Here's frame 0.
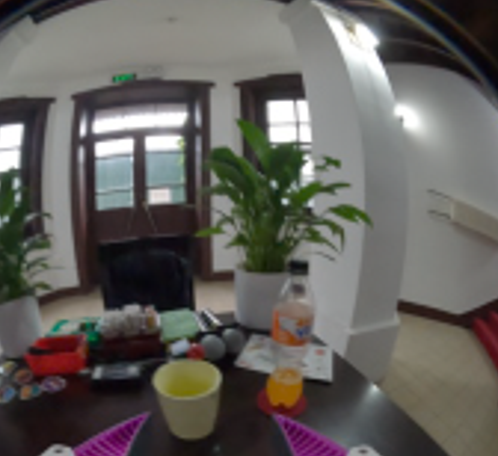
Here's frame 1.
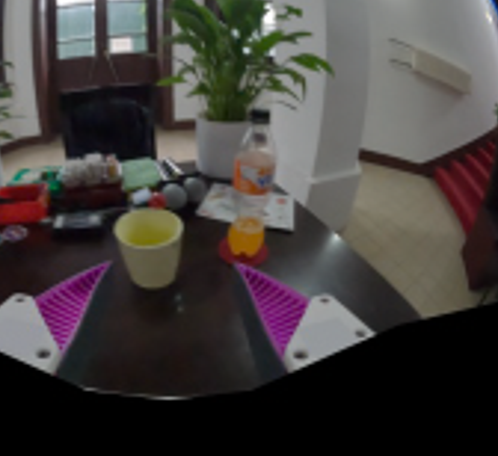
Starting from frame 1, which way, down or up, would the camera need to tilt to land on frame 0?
up
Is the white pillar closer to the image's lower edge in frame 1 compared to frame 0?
no
